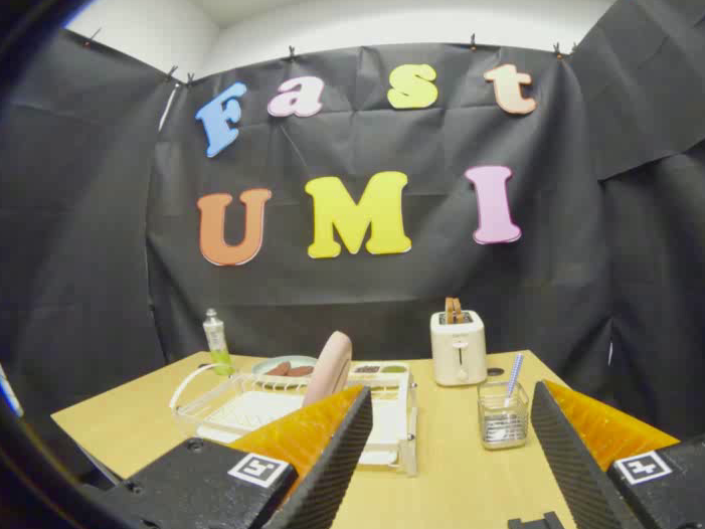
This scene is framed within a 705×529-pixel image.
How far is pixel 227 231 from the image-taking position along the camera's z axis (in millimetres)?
1163

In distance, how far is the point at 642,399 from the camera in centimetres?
61.3

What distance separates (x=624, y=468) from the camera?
45mm

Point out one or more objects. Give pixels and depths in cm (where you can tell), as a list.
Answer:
- pink plate [328, 367]
- wooden table [445, 506]
- small clear basket [503, 415]
- green bottle [216, 342]: 83.7 cm
- white toaster [458, 347]: 67.7 cm
- white dish rack [274, 405]: 63.2 cm

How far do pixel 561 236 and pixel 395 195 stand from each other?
593 mm

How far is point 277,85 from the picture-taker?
1.166 meters

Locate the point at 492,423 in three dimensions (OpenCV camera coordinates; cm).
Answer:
(19.6, 28.9, 41.2)

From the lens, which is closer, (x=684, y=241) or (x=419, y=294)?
(x=684, y=241)

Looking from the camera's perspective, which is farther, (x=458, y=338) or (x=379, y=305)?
(x=379, y=305)

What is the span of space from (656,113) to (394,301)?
3.533 feet

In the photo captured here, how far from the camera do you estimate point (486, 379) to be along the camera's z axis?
0.700 meters

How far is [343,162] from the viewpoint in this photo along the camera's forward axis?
1.101m

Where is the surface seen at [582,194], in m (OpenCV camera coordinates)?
(0.782, -0.291, 0.896)

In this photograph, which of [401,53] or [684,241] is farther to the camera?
[401,53]

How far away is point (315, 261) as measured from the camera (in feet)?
3.611

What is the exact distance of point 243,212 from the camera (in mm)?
1155

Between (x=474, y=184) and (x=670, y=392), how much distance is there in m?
1.002

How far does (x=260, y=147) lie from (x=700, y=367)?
1.636 meters
